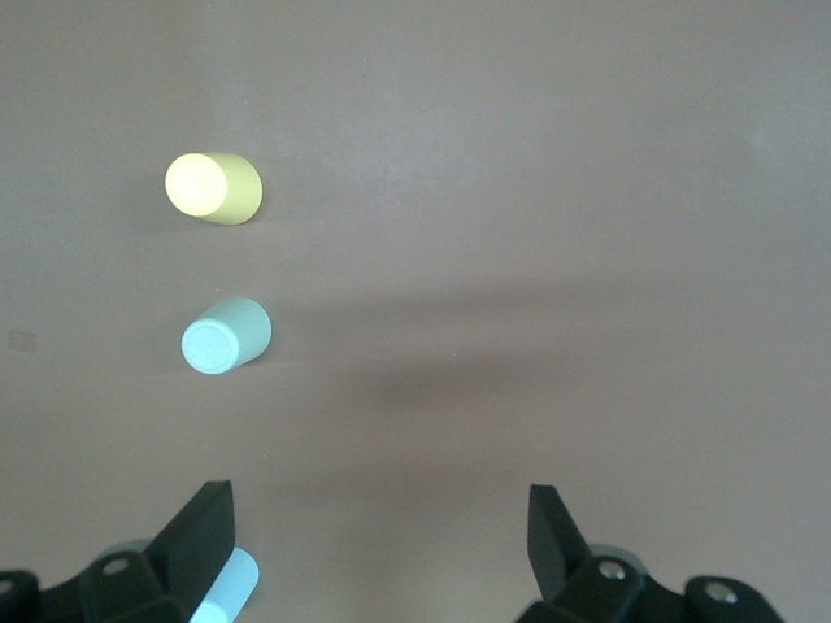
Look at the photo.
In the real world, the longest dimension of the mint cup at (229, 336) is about 10.0 cm.
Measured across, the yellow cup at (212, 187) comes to 6.2 cm.
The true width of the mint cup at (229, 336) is 6.6 cm.
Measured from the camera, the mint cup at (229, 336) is 48.3 cm away.
